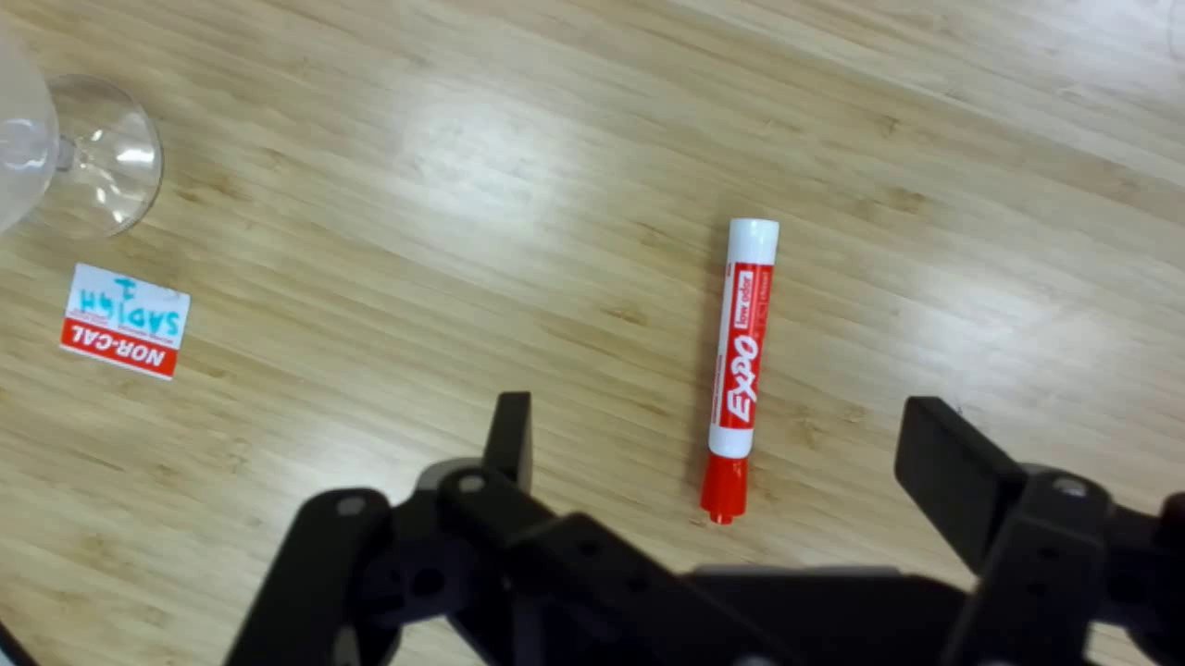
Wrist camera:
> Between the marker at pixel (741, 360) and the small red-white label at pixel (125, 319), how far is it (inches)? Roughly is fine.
10
